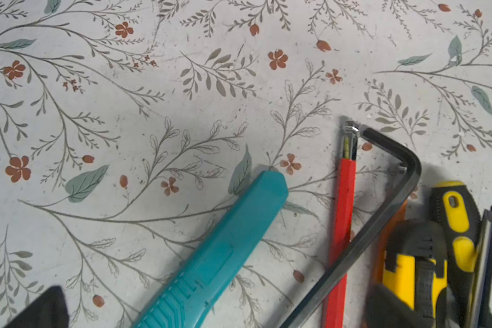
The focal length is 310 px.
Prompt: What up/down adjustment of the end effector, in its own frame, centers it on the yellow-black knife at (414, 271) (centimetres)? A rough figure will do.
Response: 6 cm down

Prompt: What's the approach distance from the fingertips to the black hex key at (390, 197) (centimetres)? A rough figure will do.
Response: approximately 9 cm

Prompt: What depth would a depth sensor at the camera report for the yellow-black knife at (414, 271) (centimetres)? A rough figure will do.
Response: approximately 18 cm

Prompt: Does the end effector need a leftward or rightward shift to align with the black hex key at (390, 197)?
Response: right

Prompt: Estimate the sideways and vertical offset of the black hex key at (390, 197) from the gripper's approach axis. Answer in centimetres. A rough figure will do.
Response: 11 cm right, 4 cm down

